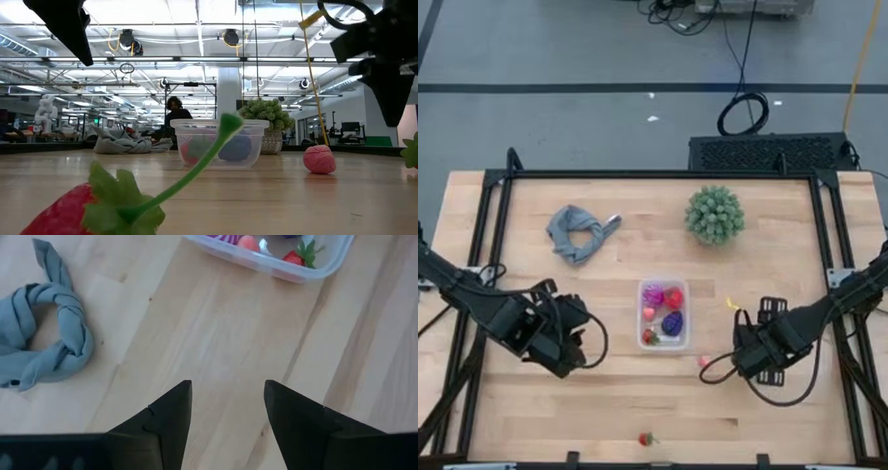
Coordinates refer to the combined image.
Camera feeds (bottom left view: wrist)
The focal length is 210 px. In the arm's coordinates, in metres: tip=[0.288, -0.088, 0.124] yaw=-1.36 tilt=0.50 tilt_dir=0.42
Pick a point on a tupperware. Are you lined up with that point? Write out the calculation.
Tupperware: pixel (287, 264)
Where the gripper would land: (233, 387)
Offset right in the image ≈ 0.053 m
Offset up in the image ≈ 0.115 m
Image right, in the arm's axes = (cos(yaw), sin(yaw)) = (cos(-1.36), sin(-1.36)) = (0.209, -0.978)
Image up, in the arm's axes = (-sin(yaw), cos(yaw)) = (0.978, 0.209)
Move = offset right · image right + offset up · image up = 0.053 · (0.209, -0.978) + 0.115 · (0.978, 0.209) = (0.124, -0.028) m
Goal = tip + move = (0.288, -0.088) + (0.124, -0.028) = (0.412, -0.116) m
Length of the move = √(0.124² + (-0.028)²) = 0.127 m
Lined up (within 0.02 m)? 0.127 ≥ 0.02, so no
